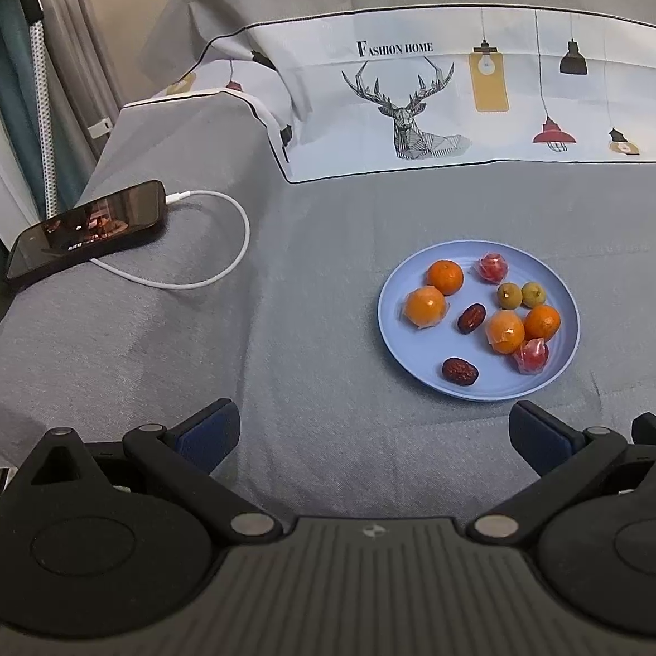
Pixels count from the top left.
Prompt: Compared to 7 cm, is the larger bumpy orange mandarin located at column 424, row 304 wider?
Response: No

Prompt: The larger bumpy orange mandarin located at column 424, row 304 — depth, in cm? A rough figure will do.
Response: 39

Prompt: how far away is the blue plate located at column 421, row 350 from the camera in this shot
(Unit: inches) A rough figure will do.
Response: 15

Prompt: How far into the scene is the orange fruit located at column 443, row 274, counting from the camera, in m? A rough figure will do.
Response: 0.42

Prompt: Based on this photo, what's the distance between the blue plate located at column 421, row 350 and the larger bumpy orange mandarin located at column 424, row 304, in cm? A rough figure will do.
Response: 4

